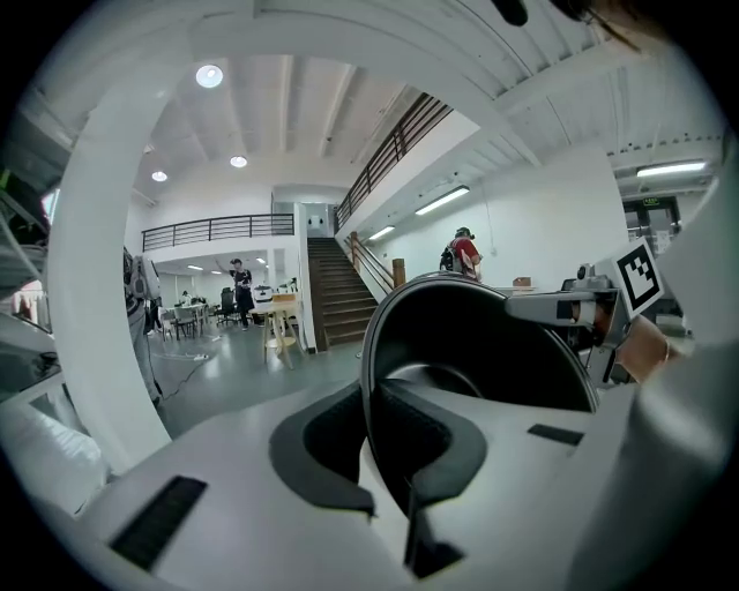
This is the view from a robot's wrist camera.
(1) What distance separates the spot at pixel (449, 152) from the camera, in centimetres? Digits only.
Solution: 155.3
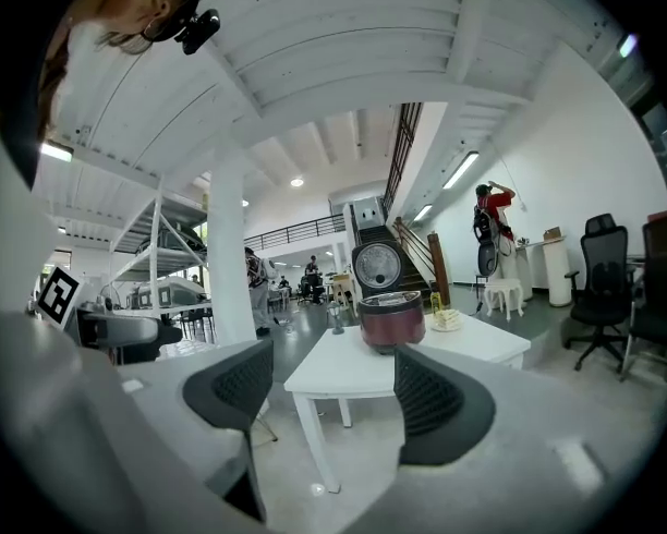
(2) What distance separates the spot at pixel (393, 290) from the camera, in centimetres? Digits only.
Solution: 84.0
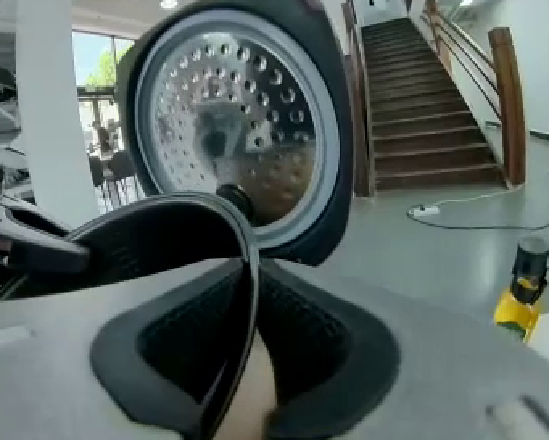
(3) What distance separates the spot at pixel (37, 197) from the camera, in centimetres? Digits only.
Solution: 81.4
